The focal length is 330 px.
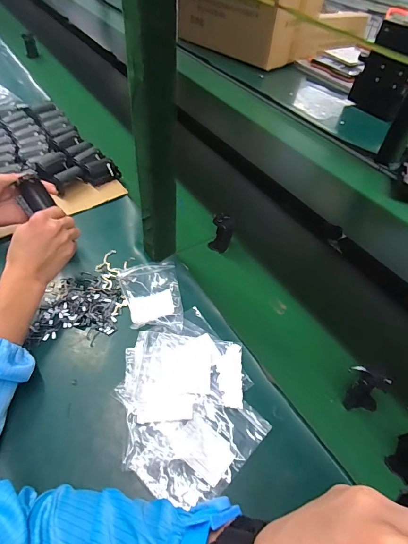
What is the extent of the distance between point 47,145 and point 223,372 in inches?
25.73

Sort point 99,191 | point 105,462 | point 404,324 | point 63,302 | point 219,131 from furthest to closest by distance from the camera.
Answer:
point 219,131
point 99,191
point 404,324
point 63,302
point 105,462

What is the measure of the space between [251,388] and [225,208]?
0.53 meters

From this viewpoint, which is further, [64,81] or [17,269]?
[64,81]

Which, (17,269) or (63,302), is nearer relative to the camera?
(17,269)

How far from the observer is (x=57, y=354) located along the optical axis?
47.0cm

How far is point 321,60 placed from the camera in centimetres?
136.6

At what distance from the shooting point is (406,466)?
41.4cm

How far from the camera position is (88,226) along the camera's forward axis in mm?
641

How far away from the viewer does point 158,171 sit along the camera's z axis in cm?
45.6

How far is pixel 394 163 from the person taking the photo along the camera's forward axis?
859mm

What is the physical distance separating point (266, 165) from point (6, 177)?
98.8 cm

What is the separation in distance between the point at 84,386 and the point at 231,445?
20.7 centimetres

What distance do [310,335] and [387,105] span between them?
964 millimetres

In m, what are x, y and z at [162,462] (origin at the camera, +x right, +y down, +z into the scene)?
(-0.049, 0.223, 0.388)

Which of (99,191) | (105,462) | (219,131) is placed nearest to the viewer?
(105,462)

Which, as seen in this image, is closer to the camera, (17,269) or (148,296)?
(17,269)

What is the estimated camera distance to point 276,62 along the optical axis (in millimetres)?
1313

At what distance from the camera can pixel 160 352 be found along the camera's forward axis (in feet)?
1.54

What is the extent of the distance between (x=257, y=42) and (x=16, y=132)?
99.7 cm

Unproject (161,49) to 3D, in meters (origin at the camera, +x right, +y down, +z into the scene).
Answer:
(-0.045, -0.235, 0.349)

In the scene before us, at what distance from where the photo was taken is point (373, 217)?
36.69 inches

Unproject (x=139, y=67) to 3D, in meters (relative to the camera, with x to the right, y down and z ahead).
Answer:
(-0.070, -0.221, 0.358)
